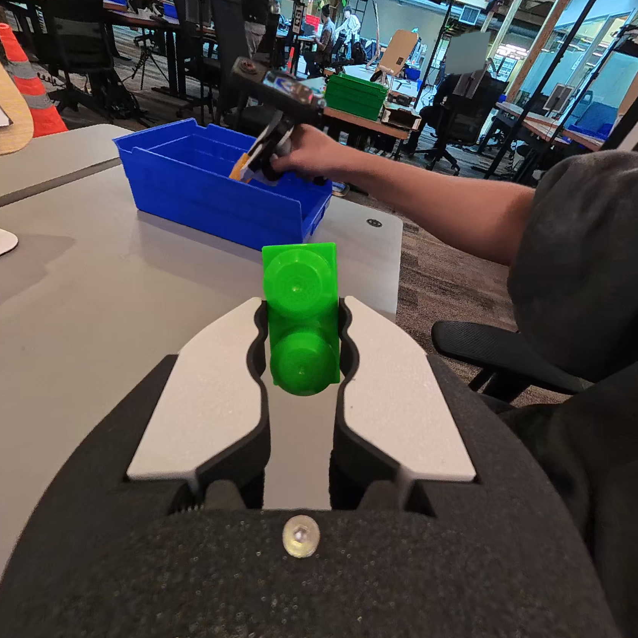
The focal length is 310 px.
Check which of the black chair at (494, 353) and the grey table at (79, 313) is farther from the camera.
the black chair
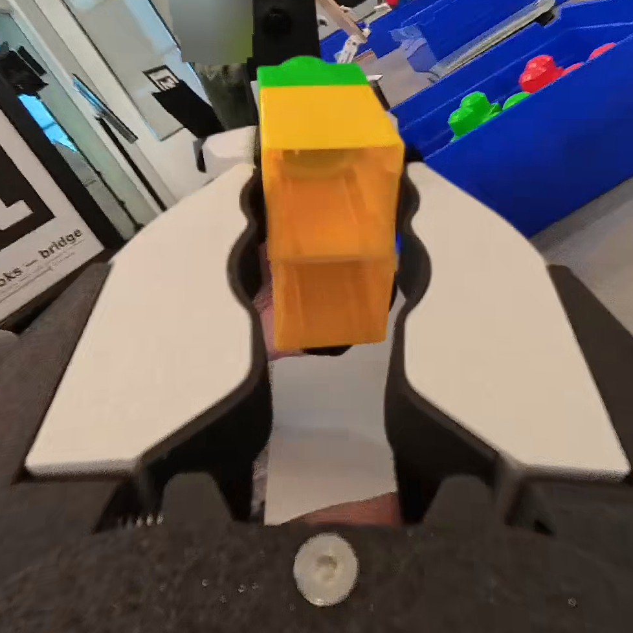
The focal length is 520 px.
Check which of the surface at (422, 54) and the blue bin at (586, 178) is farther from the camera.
the surface at (422, 54)
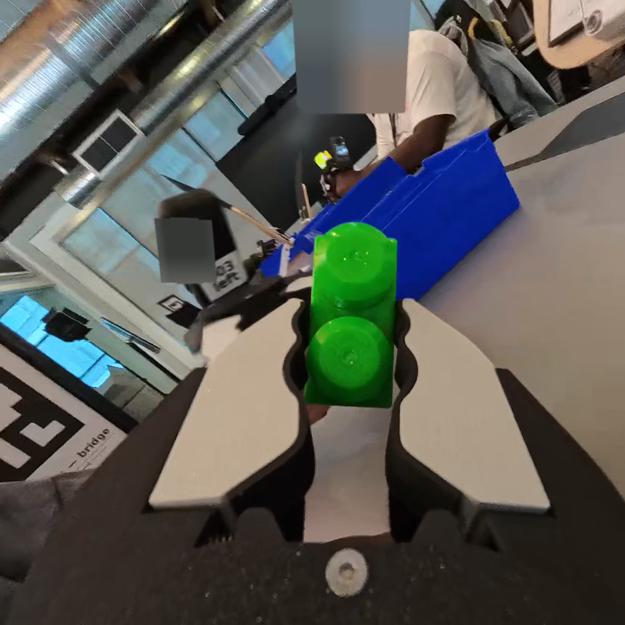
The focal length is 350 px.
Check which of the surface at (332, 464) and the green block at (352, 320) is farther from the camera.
the surface at (332, 464)
